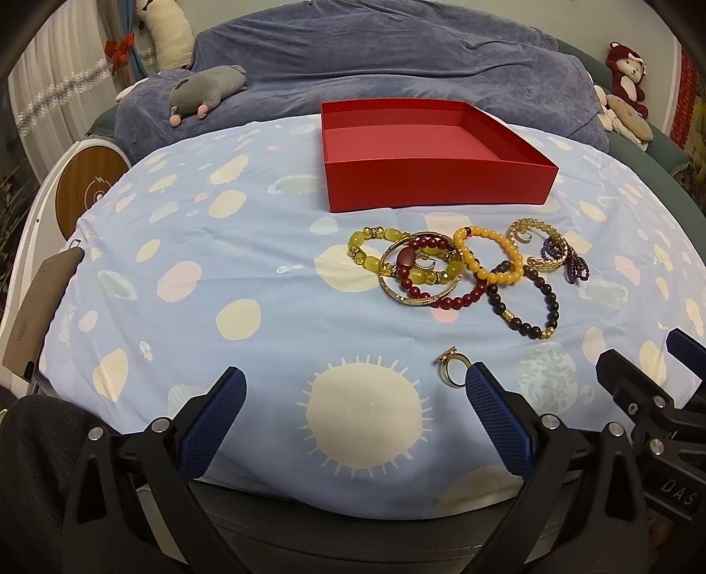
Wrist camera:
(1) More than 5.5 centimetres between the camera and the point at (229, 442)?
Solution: yes
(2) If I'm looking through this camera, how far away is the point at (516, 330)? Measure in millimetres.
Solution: approx. 155 millimetres
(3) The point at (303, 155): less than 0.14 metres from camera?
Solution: no
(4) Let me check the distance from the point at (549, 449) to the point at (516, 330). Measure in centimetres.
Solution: approx. 12.1 centimetres
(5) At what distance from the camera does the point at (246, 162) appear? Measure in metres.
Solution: approx. 0.325 metres
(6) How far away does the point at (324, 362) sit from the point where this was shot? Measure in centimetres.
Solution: approx. 15.2 centimetres
